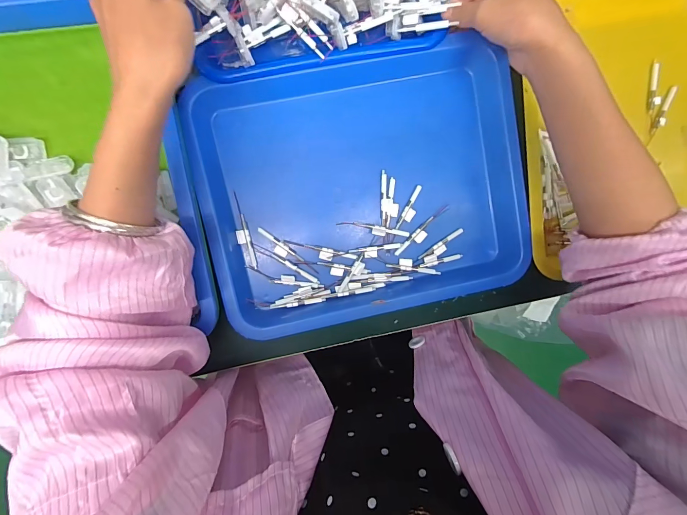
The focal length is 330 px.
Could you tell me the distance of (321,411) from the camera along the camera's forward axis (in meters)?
0.304

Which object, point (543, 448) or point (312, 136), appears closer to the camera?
point (543, 448)

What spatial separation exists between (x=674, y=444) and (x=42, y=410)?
372mm

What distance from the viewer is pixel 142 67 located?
0.691ft

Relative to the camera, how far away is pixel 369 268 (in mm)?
371

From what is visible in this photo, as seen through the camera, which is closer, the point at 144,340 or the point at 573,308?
the point at 144,340

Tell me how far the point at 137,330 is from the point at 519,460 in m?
0.277

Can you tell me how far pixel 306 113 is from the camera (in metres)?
0.376

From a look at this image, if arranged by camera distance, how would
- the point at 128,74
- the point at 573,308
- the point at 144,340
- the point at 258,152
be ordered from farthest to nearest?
the point at 258,152 → the point at 573,308 → the point at 144,340 → the point at 128,74

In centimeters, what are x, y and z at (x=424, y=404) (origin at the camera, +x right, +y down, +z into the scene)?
(6.8, 12.3, 27.5)

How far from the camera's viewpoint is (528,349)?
0.990 m

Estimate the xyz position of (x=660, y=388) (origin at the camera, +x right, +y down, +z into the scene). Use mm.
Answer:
(192, 80, 199)

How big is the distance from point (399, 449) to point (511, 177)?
0.288 meters

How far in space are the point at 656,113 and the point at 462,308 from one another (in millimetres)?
315

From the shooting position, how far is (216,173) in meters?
0.343

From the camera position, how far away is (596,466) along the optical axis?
0.199 m

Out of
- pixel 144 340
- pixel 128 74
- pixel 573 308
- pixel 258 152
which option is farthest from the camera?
pixel 258 152

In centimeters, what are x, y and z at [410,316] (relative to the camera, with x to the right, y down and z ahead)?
(7.9, 6.9, 38.5)

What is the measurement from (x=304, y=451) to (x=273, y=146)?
303mm

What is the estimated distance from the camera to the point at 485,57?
0.338m

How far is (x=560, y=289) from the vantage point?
1.157ft
